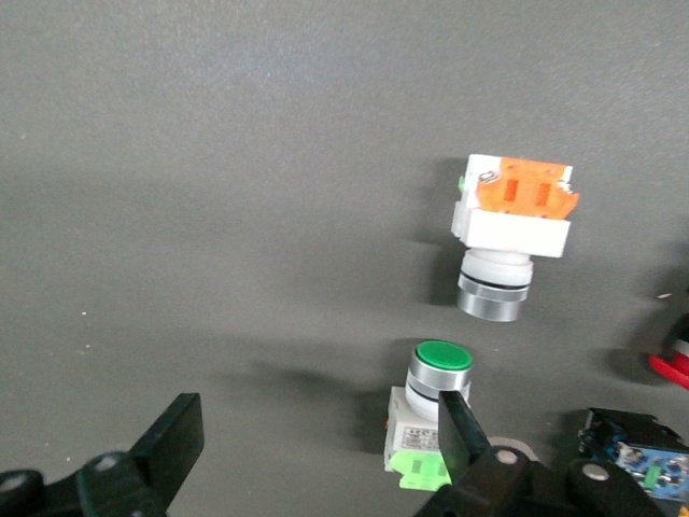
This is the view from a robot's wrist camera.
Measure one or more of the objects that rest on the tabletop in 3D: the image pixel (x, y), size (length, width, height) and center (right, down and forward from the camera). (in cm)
green push button switch: [435, 353], [2.4, 0.4, 2.6], [4.4, 4.1, 18.5] cm

